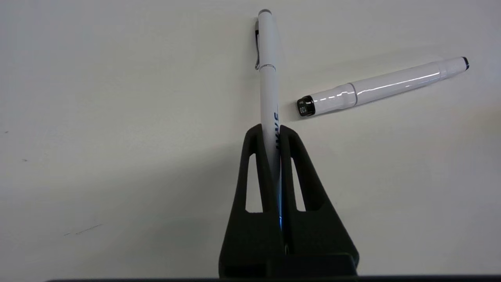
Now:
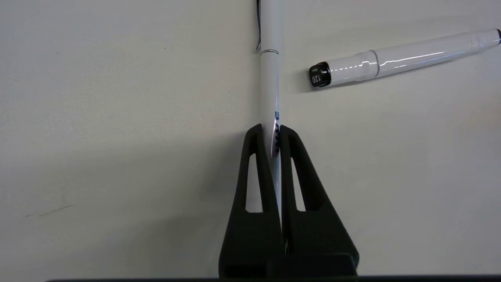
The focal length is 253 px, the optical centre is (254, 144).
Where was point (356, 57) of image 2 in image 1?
[336, 89]
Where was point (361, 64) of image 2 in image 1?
[340, 94]
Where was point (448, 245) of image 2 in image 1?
[436, 253]
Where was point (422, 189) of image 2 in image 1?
[407, 201]
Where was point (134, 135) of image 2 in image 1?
[151, 164]
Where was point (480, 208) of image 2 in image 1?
[466, 217]
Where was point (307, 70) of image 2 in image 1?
[295, 102]
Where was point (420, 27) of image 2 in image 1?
[395, 58]
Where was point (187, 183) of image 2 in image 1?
[196, 203]
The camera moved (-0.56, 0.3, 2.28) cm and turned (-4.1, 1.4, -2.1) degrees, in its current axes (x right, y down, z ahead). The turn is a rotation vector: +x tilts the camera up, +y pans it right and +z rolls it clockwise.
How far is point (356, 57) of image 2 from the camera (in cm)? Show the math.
Match in image 1: (336, 89)
Lens distortion: small
With the camera's turn undone = (336, 89) rotated by (4.1, -1.4, 2.1) degrees = (333, 73)
Parallax in x = 333 - 356 = -23 px
Pixels from centre = 333 - 254 = 79 px
Depth = (focal length · move right - pixels from centre · move ahead) / parallax = (253 · (-0.56) - 79 · 2.28) / (-23) = (-141.68 - 180.12) / (-23) = -321.8 / (-23) = 14.0 cm
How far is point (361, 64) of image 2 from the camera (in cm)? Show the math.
Match in image 1: (340, 94)
Lens distortion: small
With the camera's turn undone = (340, 94) rotated by (4.1, -1.4, 2.1) degrees = (337, 79)
Parallax in x = 337 - 361 = -24 px
Pixels from centre = 337 - 254 = 83 px
Depth = (focal length · move right - pixels from centre · move ahead) / parallax = (253 · (-0.56) - 83 · 2.28) / (-24) = (-141.68 - 189.24) / (-24) = -330.92 / (-24) = 13.8 cm
